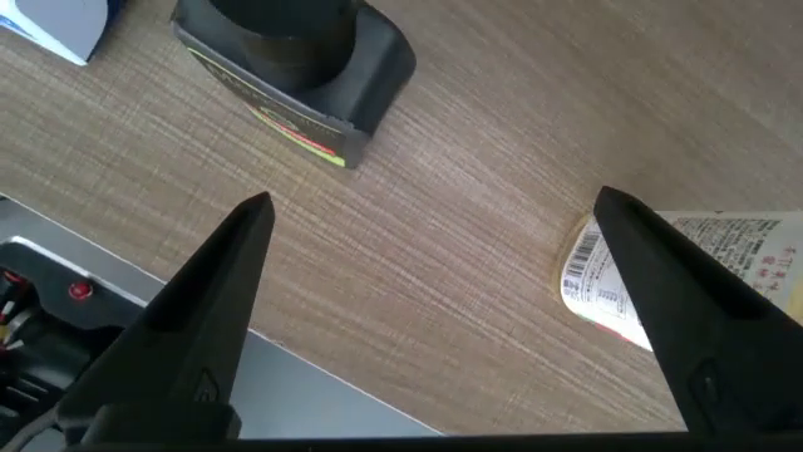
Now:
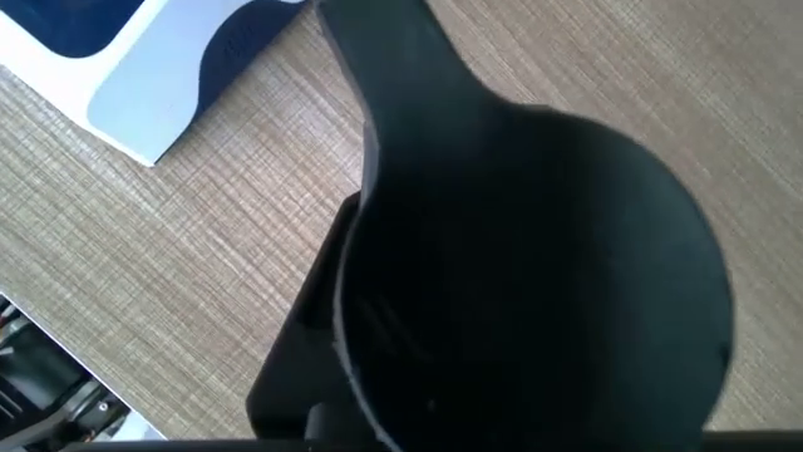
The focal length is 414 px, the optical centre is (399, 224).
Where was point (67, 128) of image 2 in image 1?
[5, 50]
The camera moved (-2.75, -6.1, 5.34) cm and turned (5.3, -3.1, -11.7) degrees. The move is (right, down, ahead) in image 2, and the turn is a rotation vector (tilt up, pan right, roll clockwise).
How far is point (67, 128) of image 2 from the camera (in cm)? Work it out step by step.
In image 1: (5, 50)
Lens distortion: small
Without the rotation = (5, 50) rotated by (-5.3, 3.1, 11.7) degrees = (95, 33)
Disparity in y = 33 − 128 = -95 px
Pixels from centre = 33 − 224 = -191 px
Depth = (focal length × move down − pixels from centre × move ahead) ÷ disparity = (414 × (-6.1) − (-191) × 5.34) ÷ (-95) = (-2525.4 − (-1019.94)) ÷ (-95) = -1505.46 ÷ (-95) = 15.8 cm
